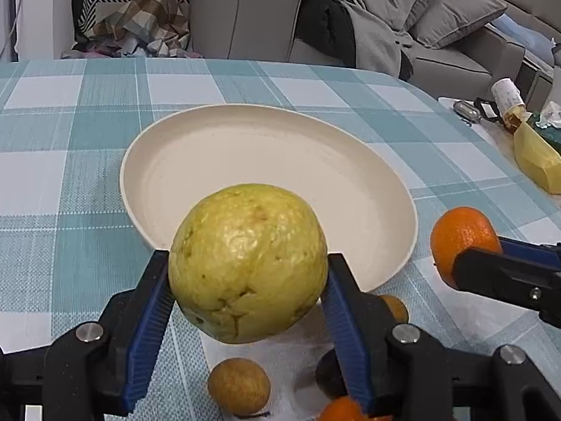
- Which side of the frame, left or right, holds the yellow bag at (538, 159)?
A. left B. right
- B
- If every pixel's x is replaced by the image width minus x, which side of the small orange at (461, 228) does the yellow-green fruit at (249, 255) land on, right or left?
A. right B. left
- A
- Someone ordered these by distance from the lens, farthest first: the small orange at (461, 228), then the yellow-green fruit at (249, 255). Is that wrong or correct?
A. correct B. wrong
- A
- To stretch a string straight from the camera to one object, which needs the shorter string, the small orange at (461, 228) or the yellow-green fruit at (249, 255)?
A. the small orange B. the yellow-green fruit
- B
